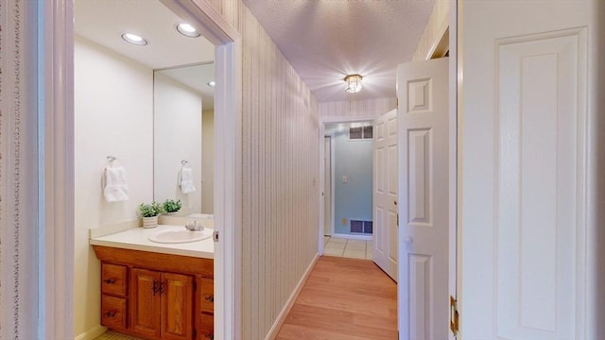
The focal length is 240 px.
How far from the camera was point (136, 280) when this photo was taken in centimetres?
172

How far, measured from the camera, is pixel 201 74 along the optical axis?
2.27 m

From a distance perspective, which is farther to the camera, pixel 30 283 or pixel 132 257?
pixel 132 257

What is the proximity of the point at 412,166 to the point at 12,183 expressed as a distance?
164 cm

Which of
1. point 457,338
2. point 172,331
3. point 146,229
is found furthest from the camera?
point 146,229

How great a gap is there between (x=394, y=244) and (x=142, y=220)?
278 cm

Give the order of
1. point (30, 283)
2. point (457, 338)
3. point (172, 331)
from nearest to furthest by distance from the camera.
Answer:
point (30, 283), point (457, 338), point (172, 331)

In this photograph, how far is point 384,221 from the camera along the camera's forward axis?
3.21 metres

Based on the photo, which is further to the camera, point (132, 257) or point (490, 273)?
point (132, 257)

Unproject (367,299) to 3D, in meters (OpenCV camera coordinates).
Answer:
(0.67, 1.35, 2.46)

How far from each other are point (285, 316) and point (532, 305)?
2001mm

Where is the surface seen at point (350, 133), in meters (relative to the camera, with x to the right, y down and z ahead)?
(0.95, -0.72, 4.69)

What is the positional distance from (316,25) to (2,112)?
163 cm

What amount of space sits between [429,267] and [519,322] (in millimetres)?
967

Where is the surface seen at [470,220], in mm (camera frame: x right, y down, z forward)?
(414, 125, 584)

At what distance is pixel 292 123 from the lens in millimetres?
2375

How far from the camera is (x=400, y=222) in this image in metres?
1.50

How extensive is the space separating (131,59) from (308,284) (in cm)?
290

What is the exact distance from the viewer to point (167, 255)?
1.62 metres

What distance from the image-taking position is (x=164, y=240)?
1.95 meters

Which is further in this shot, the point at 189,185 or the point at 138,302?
the point at 189,185

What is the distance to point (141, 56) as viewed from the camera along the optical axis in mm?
2055

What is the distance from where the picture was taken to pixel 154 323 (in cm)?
169
